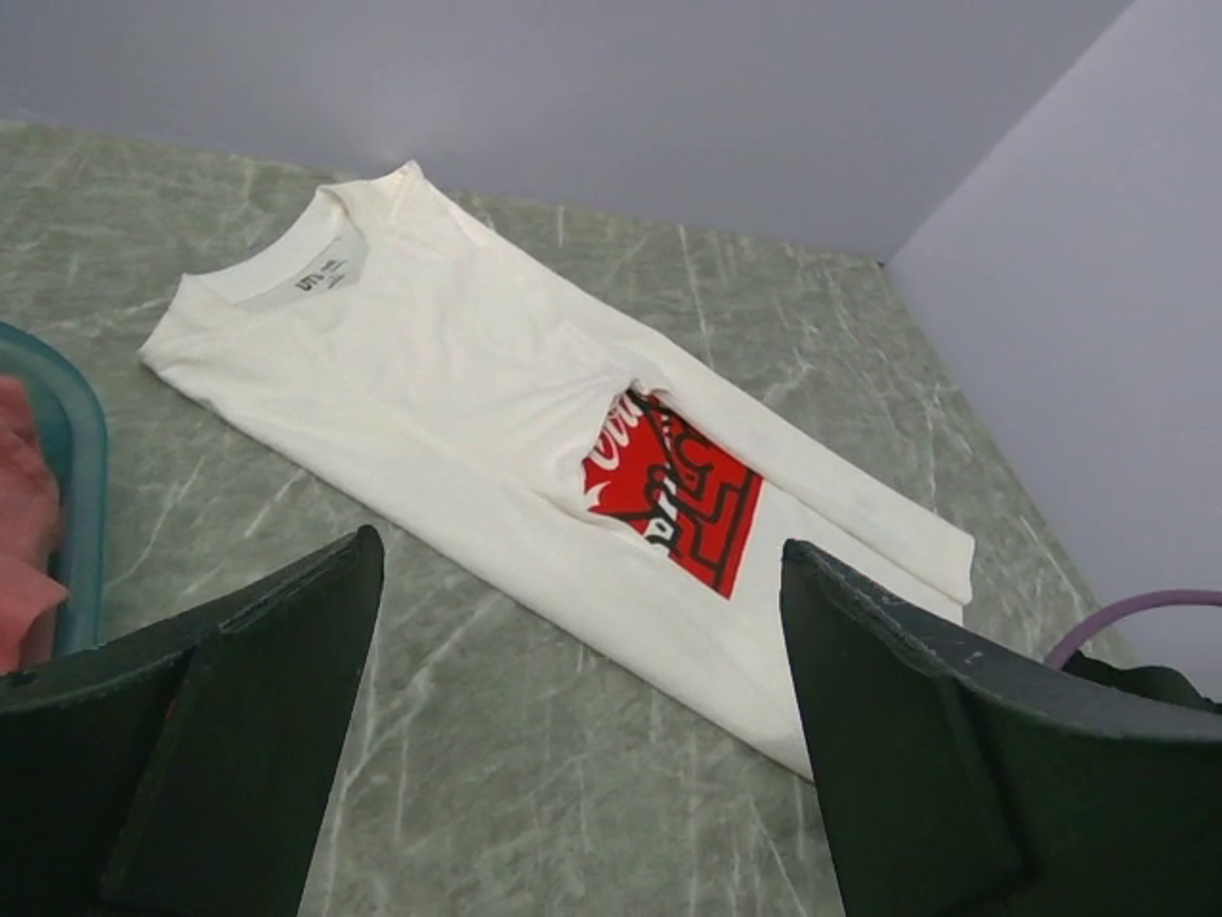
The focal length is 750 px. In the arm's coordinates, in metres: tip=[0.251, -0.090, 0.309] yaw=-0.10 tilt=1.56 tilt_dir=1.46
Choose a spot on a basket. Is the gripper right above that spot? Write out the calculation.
Basket: at (86, 495)
Going straight down, the gripper lands at: (334, 845)
Gap right in the picture ≈ -0.145 m
Gap up in the picture ≈ 0.110 m
Picture right, in the arm's axes = (cos(yaw), sin(yaw)) = (cos(-0.10), sin(-0.10)) = (0.995, -0.100)
Picture up, in the arm's axes = (-sin(yaw), cos(yaw)) = (0.100, 0.995)
Move = gap right * picture right + gap up * picture up = -0.145 * (0.995, -0.100) + 0.110 * (0.100, 0.995) = (-0.133, 0.124) m
New position = tip + move = (0.251, -0.090) + (-0.133, 0.124) = (0.118, 0.034) m
Distance to move = sqrt((-0.133)^2 + 0.124^2) = 0.182 m
Lined up (within 0.02 m)? 0.182 >= 0.02, so no
